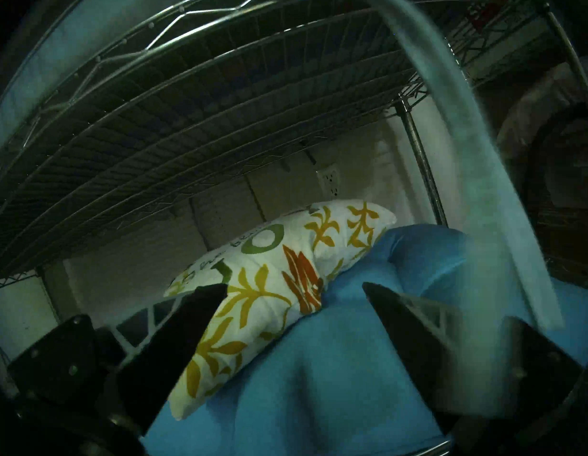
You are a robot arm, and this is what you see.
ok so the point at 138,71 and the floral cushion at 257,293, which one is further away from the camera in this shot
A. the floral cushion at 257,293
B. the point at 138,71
A.
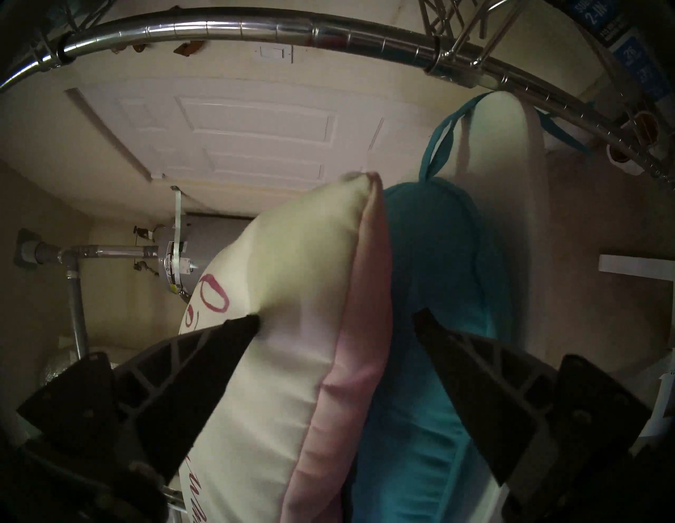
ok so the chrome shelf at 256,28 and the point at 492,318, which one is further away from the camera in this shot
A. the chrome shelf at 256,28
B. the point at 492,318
A.
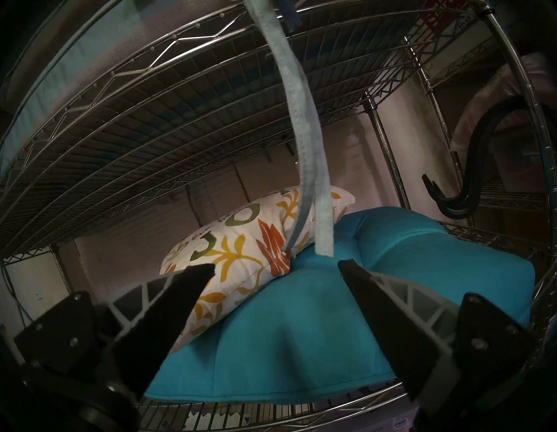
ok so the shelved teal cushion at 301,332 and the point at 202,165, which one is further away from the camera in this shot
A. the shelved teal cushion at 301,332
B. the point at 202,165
B.
